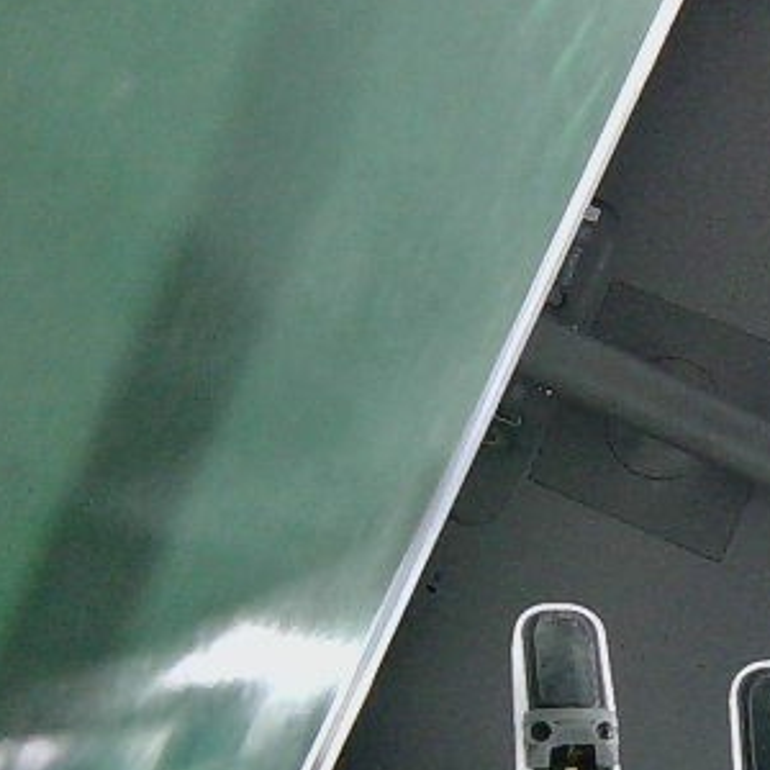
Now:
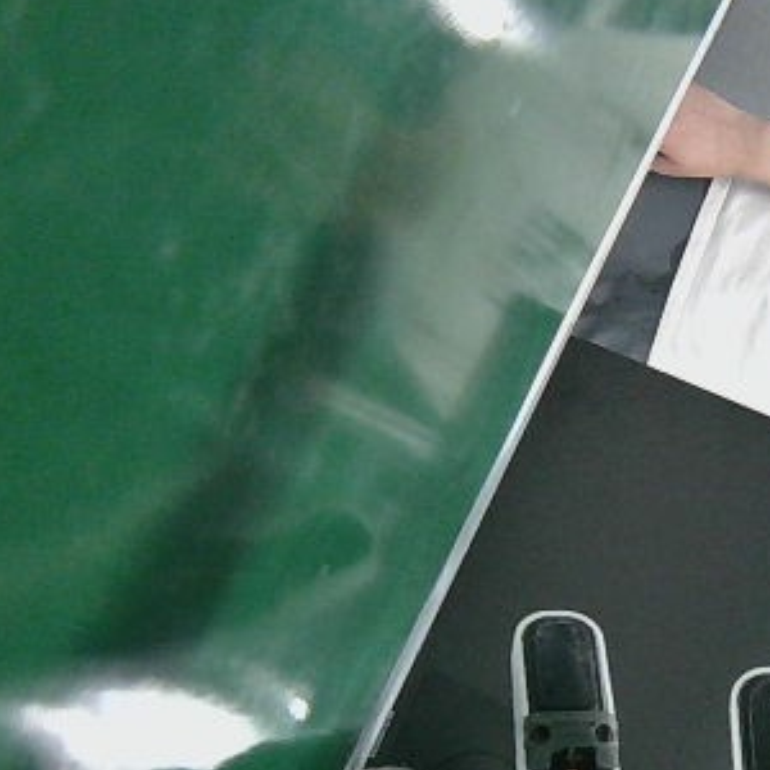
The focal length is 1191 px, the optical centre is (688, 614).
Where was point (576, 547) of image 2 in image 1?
[761, 152]
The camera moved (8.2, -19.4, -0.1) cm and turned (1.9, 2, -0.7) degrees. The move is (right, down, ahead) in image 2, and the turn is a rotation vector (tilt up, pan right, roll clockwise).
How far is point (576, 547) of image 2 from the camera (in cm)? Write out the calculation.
Match in image 1: (761, 152)
Lens distortion: small
Corrected for the turn = (761, 152) rotated by (-1.9, -2, 0.7) degrees = (724, 198)
Shift in y = 198 - 547 = -349 px
Pixels from centre = 198 - 614 = -416 px
Depth = (focal length × move down - pixels from centre × move ahead) / shift = (1191 × (-19.4) - (-416) × (-0.1)) / (-349) = (-23105.4 - 41.6) / (-349) = -23147 / (-349) = 66.3 cm
